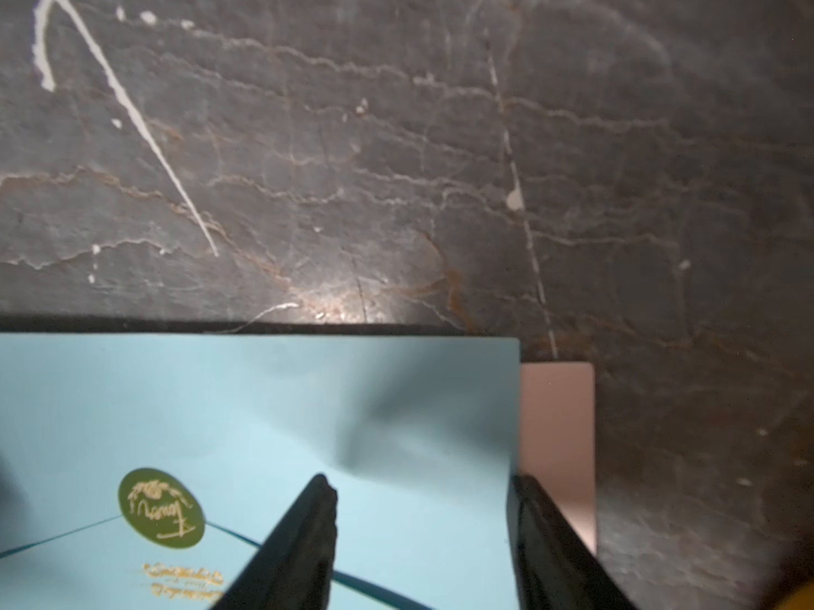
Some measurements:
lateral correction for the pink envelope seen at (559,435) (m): right by 0.031
